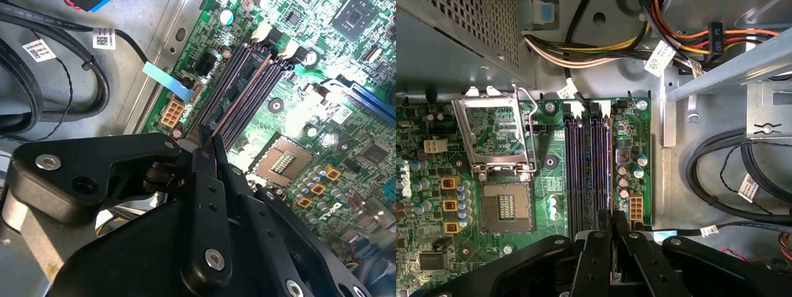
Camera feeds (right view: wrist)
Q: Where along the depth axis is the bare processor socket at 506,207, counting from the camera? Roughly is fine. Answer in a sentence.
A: Along the camera's viewing axis, the bare processor socket at 506,207 is 20 cm out.
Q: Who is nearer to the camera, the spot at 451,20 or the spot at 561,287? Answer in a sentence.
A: Of the spot at 451,20 and the spot at 561,287, the lower depth value goes to the spot at 451,20.
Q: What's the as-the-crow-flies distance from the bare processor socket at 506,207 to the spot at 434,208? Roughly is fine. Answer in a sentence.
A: Measured in 3D, the distance from the bare processor socket at 506,207 to the spot at 434,208 is 6 cm.
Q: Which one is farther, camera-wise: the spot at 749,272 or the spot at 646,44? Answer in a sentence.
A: Comparing the spot at 646,44 and the spot at 749,272, the more distant object is the spot at 646,44.
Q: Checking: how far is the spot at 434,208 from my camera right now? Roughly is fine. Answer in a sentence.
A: Measured from the camera, the spot at 434,208 is 20 cm away.
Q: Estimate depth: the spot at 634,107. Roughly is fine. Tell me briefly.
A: The camera depth at the spot at 634,107 is 19 cm.
